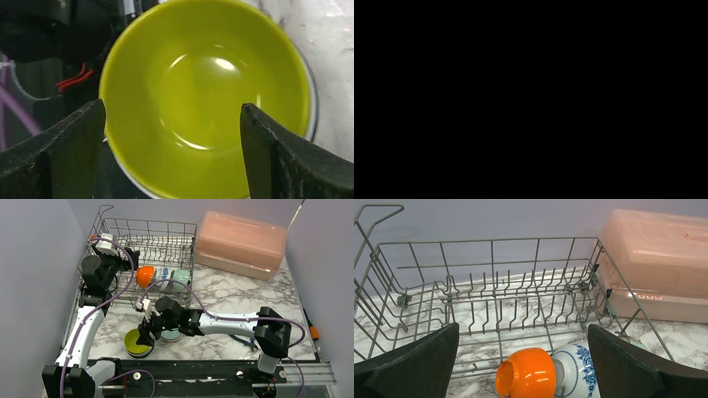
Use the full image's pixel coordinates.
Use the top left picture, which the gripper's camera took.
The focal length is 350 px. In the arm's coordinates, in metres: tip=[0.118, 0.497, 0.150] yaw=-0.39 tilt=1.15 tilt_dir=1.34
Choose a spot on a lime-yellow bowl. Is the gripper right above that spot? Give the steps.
Lime-yellow bowl: at (207, 81)
Spot straight below the gripper: (219, 126)
Offset right in the image ≈ -0.006 m
Offset up in the image ≈ 0.030 m
Image right, in the arm's axes = (cos(yaw), sin(yaw)) = (cos(-0.39), sin(-0.39)) = (0.925, -0.380)
Image up, in the arm's axes = (-sin(yaw), cos(yaw)) = (0.380, 0.925)
Move = offset right * image right + offset up * image up = -0.006 * (0.925, -0.380) + 0.030 * (0.380, 0.925) = (0.006, 0.030) m
Goal = tip + move = (0.118, 0.497) + (0.006, 0.030) = (0.124, 0.527) m
Length of the move = sqrt(0.006^2 + 0.030^2) = 0.031 m
Lined up (within 0.02 m)? 0.031 >= 0.02, so no
